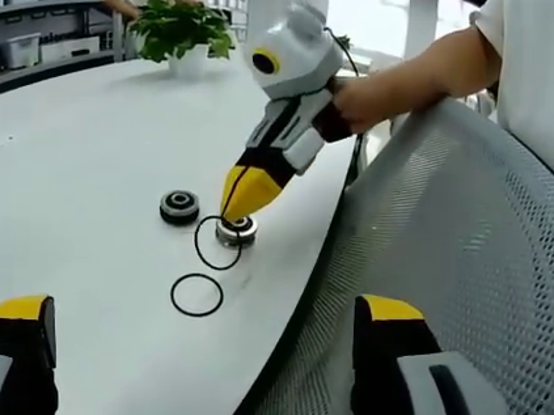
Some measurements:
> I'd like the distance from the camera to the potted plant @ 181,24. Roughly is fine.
about 696 mm
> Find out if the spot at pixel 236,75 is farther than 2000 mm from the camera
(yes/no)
no
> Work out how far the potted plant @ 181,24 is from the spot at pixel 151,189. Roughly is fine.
about 684 mm
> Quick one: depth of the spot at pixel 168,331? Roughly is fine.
about 183 mm
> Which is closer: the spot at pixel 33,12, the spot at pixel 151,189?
the spot at pixel 151,189
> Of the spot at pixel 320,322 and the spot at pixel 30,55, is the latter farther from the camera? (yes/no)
yes
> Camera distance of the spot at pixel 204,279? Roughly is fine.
about 230 mm
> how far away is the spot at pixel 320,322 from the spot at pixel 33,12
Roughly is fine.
about 2864 mm
